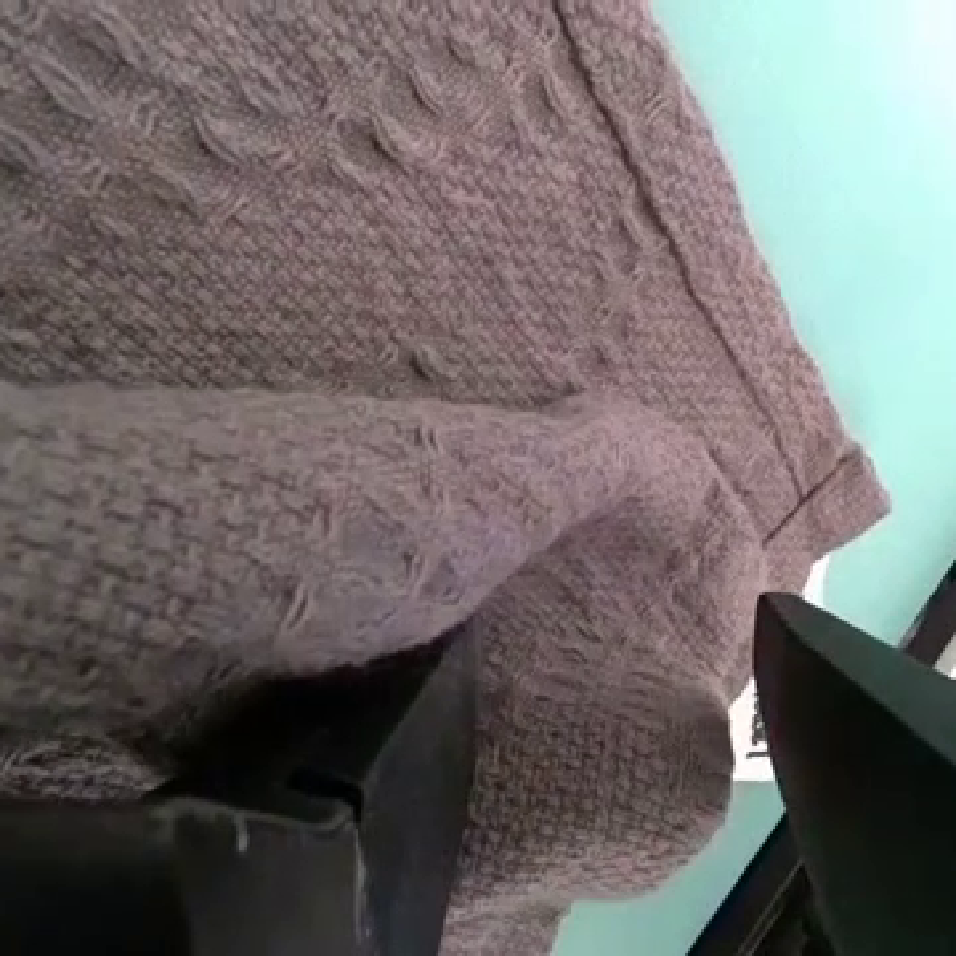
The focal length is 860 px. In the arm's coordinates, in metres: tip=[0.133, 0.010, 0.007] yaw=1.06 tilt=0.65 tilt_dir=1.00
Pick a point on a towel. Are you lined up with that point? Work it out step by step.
Towel: pixel (593, 519)
Where the gripper would land if lowered vertically: (616, 627)
Offset right in the picture: about -0.005 m
Offset up in the picture: about 0.017 m
Picture right, in the arm's axes = (cos(yaw), sin(yaw)) = (cos(1.06), sin(1.06)) = (0.489, 0.872)
Picture up, in the arm's axes = (-sin(yaw), cos(yaw)) = (-0.872, 0.489)
Move = offset right * picture right + offset up * picture up = -0.005 * (0.489, 0.872) + 0.017 * (-0.872, 0.489) = (-0.017, 0.004) m
Target = tip + move = (0.133, 0.010) + (-0.017, 0.004) = (0.116, 0.014) m
Distance to move = sqrt((-0.017)^2 + 0.004^2) = 0.017 m
Lined up (within 0.02 m)? 0.017 < 0.02, so yes
